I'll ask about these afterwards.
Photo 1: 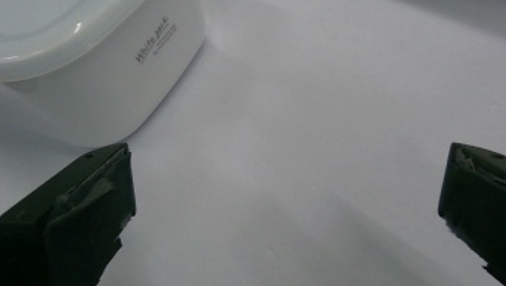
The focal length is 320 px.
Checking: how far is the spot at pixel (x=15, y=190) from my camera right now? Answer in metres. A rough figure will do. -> 0.15 m
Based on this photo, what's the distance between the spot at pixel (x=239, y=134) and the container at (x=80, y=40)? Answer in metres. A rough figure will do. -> 0.08 m
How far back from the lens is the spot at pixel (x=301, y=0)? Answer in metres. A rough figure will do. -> 0.21 m
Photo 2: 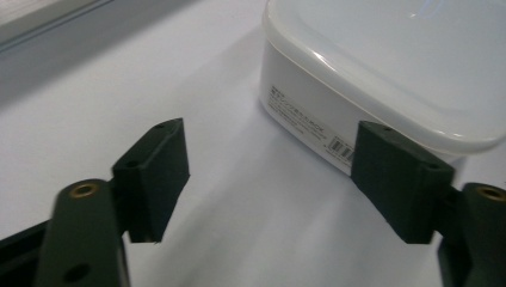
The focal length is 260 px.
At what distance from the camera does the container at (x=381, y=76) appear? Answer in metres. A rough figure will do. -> 0.10 m
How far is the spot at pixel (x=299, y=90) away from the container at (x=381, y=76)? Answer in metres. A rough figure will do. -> 0.04 m
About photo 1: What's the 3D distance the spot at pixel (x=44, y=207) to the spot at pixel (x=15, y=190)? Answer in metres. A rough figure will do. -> 0.12 m
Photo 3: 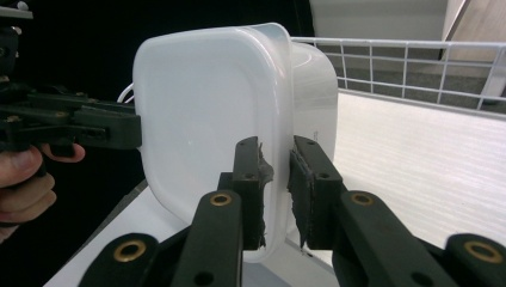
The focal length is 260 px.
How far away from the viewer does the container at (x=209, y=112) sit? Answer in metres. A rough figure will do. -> 0.16 m
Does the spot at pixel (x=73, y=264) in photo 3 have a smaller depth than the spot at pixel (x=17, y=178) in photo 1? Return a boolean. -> false
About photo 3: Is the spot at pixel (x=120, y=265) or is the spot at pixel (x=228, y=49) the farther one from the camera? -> the spot at pixel (x=228, y=49)
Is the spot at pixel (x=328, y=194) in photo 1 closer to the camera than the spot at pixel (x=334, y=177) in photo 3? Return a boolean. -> false
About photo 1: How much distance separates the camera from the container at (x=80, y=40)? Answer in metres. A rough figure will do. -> 0.11 m
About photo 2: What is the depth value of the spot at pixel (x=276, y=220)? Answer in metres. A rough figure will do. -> 0.13 m
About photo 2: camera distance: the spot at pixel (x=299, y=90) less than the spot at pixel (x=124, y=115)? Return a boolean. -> true
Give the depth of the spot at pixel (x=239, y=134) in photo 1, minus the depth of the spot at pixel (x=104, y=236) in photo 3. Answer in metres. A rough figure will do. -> -0.35 m
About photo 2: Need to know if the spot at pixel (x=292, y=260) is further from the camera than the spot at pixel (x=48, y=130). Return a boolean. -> false
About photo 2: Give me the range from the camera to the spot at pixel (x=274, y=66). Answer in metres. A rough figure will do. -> 0.13 m
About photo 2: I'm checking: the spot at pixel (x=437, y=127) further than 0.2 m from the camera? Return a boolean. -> false
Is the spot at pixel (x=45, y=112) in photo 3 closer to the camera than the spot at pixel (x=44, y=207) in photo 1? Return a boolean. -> false
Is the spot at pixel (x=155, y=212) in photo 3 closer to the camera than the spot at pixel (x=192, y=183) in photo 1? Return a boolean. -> false
